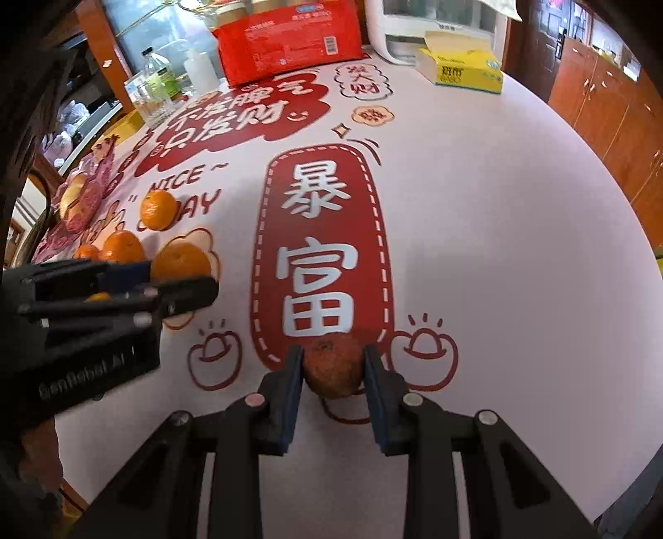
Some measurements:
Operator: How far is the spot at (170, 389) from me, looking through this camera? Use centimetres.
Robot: About 14.2 centimetres
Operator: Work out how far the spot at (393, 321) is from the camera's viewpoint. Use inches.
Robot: About 5.8 inches
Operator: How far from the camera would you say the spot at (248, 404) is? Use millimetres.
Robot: About 74 millimetres
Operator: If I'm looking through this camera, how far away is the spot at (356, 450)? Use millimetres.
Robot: About 118 millimetres
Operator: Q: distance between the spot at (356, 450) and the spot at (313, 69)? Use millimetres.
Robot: About 577 millimetres
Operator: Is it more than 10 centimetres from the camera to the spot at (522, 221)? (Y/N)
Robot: Y
